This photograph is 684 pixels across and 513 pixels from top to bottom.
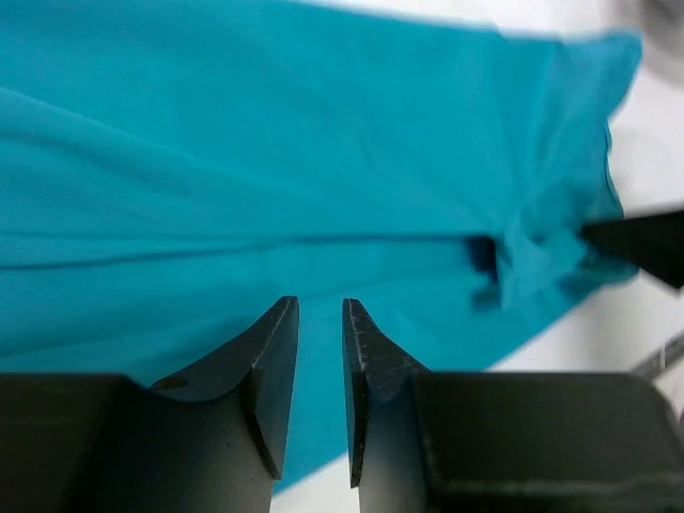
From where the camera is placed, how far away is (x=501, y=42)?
27.3 centimetres

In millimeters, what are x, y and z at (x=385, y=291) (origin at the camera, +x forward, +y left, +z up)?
(235, -29, -17)

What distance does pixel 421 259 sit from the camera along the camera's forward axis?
251mm

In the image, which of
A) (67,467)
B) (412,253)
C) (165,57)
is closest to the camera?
(67,467)

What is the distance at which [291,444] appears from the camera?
0.206m

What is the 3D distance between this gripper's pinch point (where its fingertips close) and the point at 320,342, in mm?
67

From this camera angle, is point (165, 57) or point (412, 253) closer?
point (165, 57)

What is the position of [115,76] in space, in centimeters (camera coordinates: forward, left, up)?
(15.0, 7.9, 6.6)

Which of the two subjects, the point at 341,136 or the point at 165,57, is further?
the point at 341,136

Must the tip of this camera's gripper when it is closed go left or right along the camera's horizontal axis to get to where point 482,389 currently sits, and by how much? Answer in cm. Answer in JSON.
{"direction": "right", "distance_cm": 1.7}

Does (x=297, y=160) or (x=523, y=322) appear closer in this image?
(x=297, y=160)

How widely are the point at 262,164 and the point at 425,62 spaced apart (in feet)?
0.395

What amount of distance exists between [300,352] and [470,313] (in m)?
0.133

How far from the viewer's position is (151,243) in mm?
161

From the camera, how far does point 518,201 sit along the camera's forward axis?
28.1 centimetres

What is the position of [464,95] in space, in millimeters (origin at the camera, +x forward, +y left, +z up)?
(254, -79, 100)

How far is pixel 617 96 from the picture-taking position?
0.339 meters

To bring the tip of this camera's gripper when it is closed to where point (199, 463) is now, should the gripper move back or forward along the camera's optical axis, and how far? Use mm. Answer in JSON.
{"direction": "back", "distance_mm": 95}

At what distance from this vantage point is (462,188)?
255mm

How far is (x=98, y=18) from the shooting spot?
0.144m

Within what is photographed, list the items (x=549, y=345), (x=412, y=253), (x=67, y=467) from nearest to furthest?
(x=67, y=467)
(x=412, y=253)
(x=549, y=345)

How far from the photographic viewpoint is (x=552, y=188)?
1.010 ft

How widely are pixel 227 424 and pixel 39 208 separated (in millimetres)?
123

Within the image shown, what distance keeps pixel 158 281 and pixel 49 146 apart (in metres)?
0.059

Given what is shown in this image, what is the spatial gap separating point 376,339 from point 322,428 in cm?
13.3

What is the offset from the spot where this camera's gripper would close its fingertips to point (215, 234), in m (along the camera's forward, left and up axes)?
(0.026, 0.044, 0.028)

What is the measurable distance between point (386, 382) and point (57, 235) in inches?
5.02
